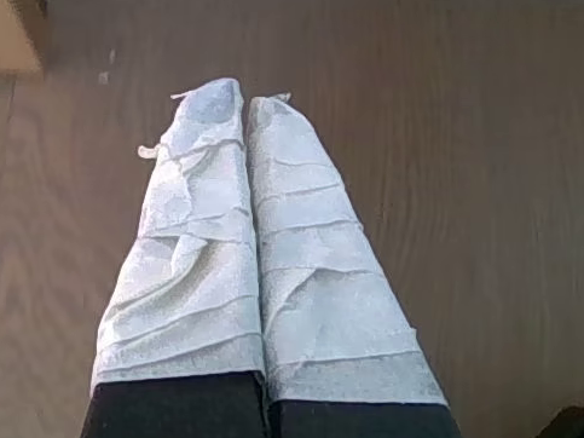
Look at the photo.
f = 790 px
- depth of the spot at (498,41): 76.9 cm
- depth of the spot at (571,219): 74.7 cm
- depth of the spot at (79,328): 65.7 cm
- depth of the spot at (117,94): 69.9 cm
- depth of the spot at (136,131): 69.6 cm
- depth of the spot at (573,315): 73.1 cm
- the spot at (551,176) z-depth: 75.2 cm
